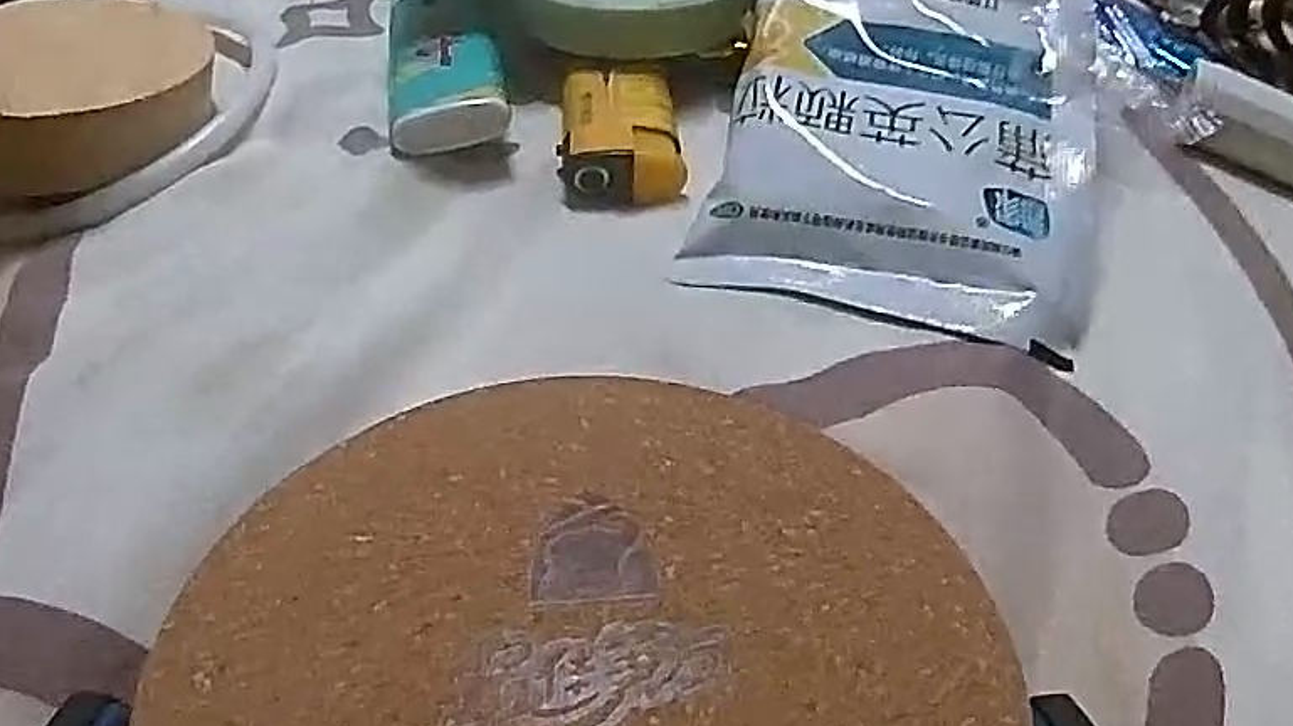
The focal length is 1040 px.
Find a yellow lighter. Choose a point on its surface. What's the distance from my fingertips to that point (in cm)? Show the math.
Where the fingertips would meet: pixel (583, 705), depth: about 12.9 cm
Yellow lighter: pixel (619, 130), depth: about 17.6 cm
Forward = object depth - fingertip depth = 17.6 - 12.9 = 4.7 cm
Right of the fingertips: about 0.7 cm
Down from the fingertips: about -8.6 cm
Straight-line distance = sqrt(forward^2 + right^2 + down^2) = sqrt(4.7^2 + 0.7^2 + (-8.6)^2) = 9.8 cm
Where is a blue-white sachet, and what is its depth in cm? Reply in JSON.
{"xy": [917, 130], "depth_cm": 16.4}
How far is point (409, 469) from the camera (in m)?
0.124
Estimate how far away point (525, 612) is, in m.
0.110
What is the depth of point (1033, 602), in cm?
11.9
